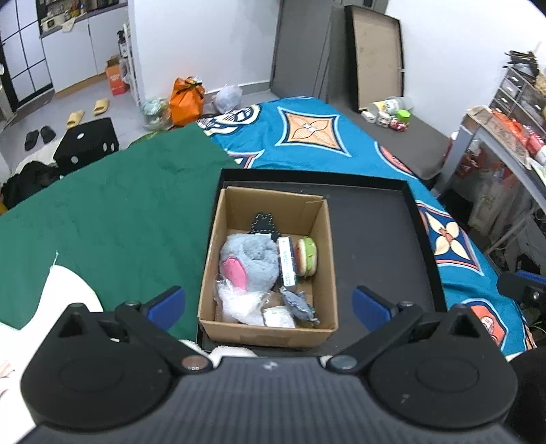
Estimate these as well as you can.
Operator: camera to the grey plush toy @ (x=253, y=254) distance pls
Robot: roughly 33.8 cm
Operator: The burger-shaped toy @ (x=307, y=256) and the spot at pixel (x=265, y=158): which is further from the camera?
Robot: the spot at pixel (x=265, y=158)
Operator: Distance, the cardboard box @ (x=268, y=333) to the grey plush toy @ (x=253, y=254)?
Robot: roughly 11.1 cm
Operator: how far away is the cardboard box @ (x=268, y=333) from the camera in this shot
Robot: roughly 26.4 cm
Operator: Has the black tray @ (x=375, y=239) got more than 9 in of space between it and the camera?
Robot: yes
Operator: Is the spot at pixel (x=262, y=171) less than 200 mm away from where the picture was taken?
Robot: no
